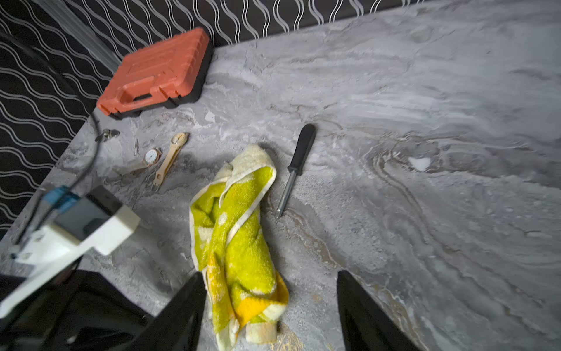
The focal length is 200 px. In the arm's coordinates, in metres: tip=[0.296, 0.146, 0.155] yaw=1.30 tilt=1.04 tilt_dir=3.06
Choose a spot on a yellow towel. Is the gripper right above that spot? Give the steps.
Yellow towel: pixel (243, 243)
Spot straight below the gripper: (313, 293)
Gap right in the image ≈ -0.070 m
Gap up in the image ≈ 0.047 m
Image right, in the arm's axes = (cos(yaw), sin(yaw)) = (cos(1.30), sin(1.30)) = (0.267, 0.964)
Image up, in the arm's axes = (-sin(yaw), cos(yaw)) = (-0.964, 0.267)
Move = gap right × image right + gap up × image up = -0.070 × (0.267, 0.964) + 0.047 × (-0.964, 0.267) = (-0.064, -0.055) m
Target = tip + move = (0.296, 0.146) + (-0.064, -0.055) = (0.232, 0.091) m
Distance to move = √((-0.064)² + (-0.055)²) = 0.084 m
Lined up (within 0.02 m)? 0.084 ≥ 0.02, so no
